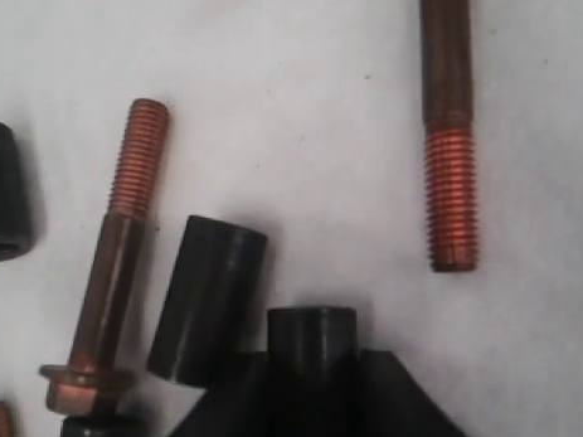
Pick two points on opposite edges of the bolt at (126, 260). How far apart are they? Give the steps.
Actual span ≈ 5.9 cm
Edge pixels: (73, 415), (159, 166)
Apparent span = √((159 - 73)² + (415 - 166)²) = 263 px
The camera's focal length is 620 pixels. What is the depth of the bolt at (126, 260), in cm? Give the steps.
Distance from the camera = focal length · actual span / apparent span = 620 · 5.9 / 263 = 13.9 cm
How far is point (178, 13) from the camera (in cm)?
15.3
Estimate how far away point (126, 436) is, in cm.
13.6
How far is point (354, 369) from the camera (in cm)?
11.2
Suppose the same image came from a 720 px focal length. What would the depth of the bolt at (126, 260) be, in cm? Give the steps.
Distance from the camera = focal length · actual span / apparent span = 720 · 5.9 / 263 = 16.2 cm
